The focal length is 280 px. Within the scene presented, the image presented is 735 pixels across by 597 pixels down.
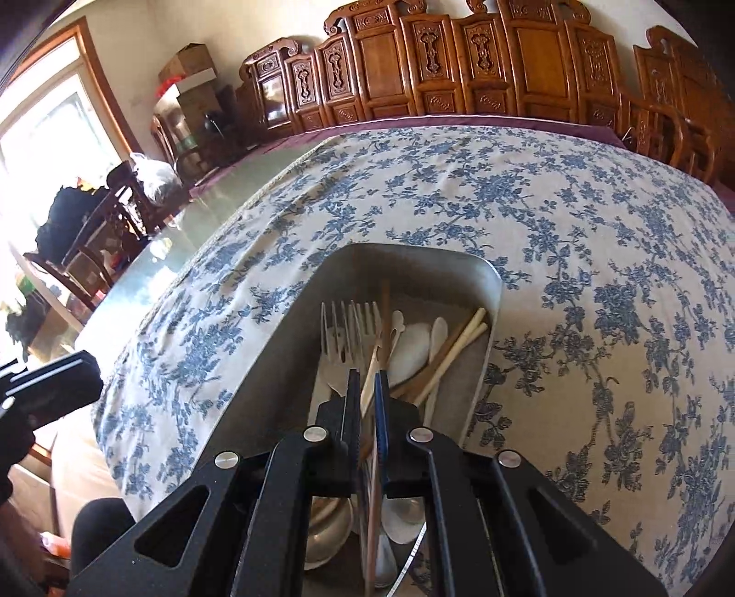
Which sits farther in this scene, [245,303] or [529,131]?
[529,131]

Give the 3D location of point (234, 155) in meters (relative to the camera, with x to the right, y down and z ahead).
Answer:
(-0.824, -0.974, 1.455)

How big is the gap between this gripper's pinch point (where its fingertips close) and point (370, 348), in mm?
56

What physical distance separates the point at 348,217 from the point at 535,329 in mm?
248

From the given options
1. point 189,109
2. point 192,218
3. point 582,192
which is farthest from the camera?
point 189,109

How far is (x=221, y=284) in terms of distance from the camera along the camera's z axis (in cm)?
31.9

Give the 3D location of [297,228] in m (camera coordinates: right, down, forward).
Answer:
(-0.090, -0.108, 0.356)

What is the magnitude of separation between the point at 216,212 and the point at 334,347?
503 millimetres

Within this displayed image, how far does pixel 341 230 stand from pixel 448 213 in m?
0.123

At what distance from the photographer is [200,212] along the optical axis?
22.52 inches

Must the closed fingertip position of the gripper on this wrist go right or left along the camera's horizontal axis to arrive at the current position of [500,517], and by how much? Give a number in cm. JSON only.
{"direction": "right", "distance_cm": 3.4}

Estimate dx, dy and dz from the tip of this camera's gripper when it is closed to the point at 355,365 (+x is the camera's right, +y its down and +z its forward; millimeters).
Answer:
(-8, -1, 50)

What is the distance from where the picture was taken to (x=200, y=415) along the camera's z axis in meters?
0.205

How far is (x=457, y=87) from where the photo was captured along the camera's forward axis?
2.819 feet

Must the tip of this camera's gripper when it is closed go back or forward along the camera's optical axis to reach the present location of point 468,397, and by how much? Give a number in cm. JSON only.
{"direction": "forward", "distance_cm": 3.3}

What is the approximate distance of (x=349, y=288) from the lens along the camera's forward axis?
21.7cm

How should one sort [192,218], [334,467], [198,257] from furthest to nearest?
[192,218] > [198,257] > [334,467]

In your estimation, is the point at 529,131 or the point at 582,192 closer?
the point at 582,192

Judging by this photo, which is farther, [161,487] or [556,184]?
[556,184]

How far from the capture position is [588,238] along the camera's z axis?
21.3 cm

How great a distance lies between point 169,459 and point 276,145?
1.563 metres

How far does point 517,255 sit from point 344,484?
0.235 m

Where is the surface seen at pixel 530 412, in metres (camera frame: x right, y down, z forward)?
(0.101, 0.063, 0.144)

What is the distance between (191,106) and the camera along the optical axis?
119.2cm

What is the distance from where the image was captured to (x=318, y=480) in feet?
0.217

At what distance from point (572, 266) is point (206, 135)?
1.963m

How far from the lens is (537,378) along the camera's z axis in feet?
0.513
